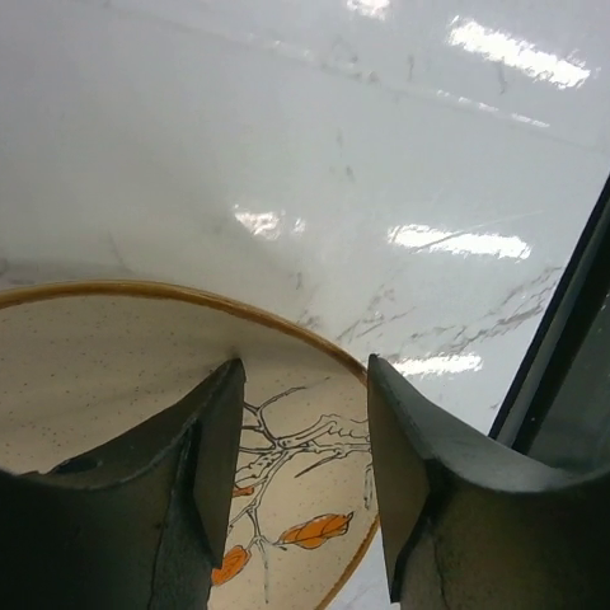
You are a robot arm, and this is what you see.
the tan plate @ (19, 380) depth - 13.2 centimeters
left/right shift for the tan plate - 7.5 centimeters to the left
